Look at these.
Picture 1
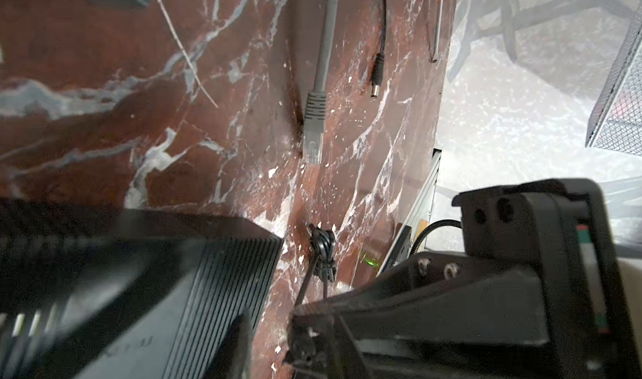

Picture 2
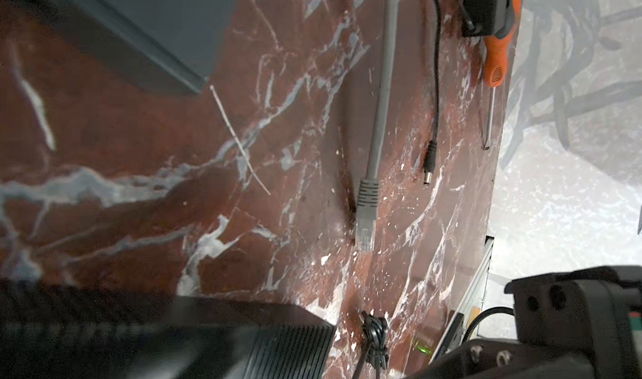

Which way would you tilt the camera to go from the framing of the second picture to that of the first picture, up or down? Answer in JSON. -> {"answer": "down"}
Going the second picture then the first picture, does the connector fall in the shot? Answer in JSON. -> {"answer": "no"}
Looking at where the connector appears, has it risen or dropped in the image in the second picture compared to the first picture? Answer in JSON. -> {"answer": "dropped"}
